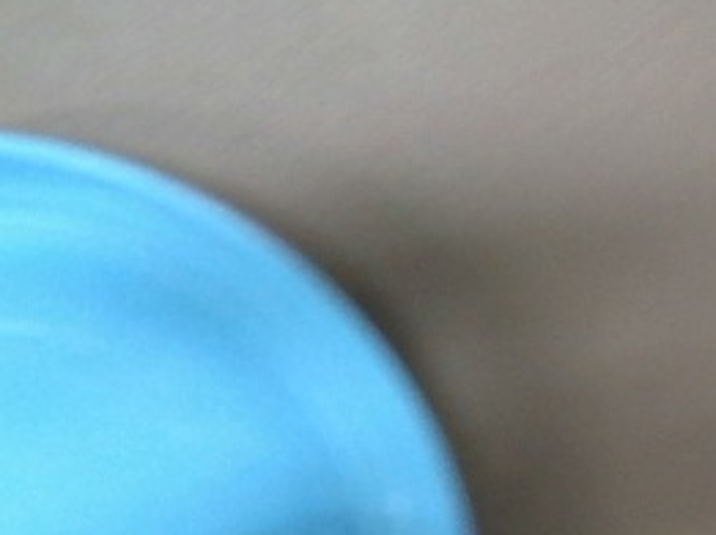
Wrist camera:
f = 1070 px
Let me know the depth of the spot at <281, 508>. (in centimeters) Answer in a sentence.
The spot at <281, 508> is at a depth of 22.5 cm.

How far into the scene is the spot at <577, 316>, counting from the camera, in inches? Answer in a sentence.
From where the picture was taken, the spot at <577, 316> is about 8.9 in away.

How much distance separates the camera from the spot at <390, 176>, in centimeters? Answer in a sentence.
Along the camera's viewing axis, the spot at <390, 176> is 22.2 cm out.

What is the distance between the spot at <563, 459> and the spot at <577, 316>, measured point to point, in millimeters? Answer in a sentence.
The straight-line distance between the spot at <563, 459> and the spot at <577, 316> is 32 mm.

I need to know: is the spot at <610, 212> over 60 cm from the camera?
No.

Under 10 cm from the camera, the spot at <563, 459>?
No.

